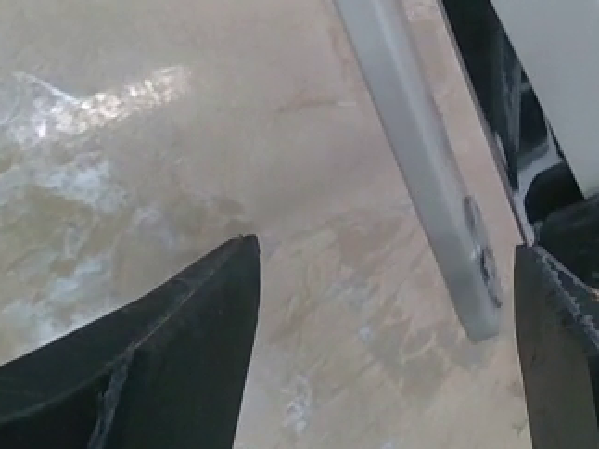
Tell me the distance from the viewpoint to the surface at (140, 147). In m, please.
approx. 0.310 meters
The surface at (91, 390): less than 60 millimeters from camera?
no
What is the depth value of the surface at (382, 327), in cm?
approx. 36.0 centimeters
